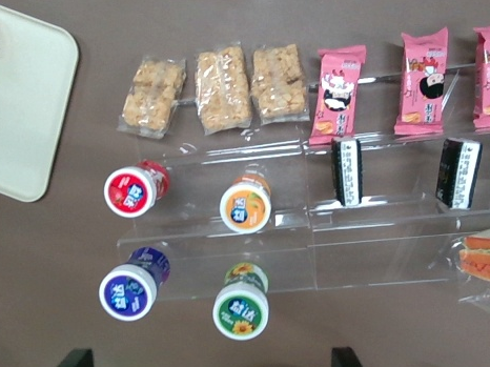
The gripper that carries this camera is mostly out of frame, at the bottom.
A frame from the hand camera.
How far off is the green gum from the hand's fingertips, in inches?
Looks like 10 inches.
